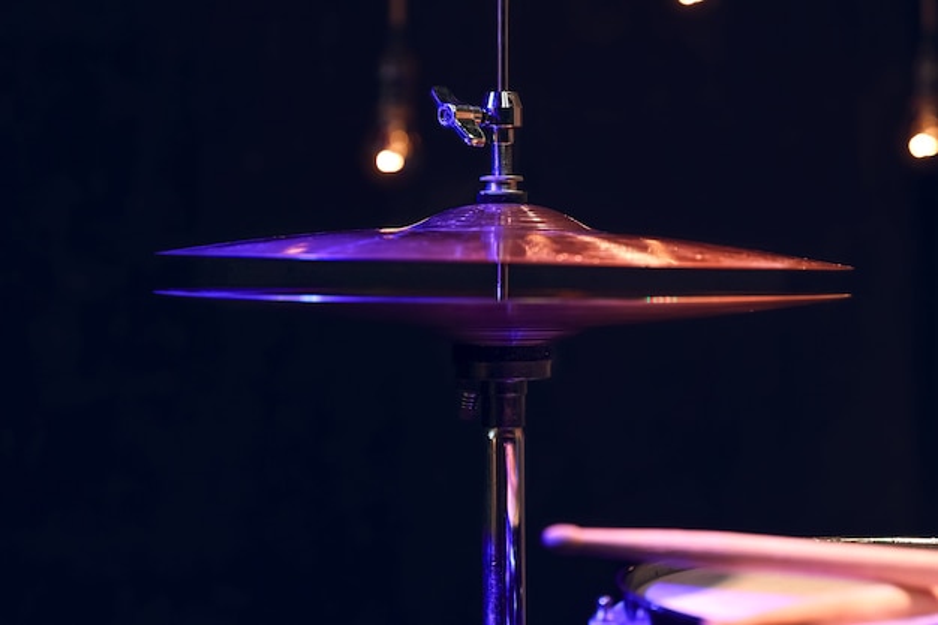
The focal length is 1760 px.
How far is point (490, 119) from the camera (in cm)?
103.6
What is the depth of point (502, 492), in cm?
104.3
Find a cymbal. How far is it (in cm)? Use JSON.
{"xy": [507, 312], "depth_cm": 89.9}
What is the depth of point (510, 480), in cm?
104.3
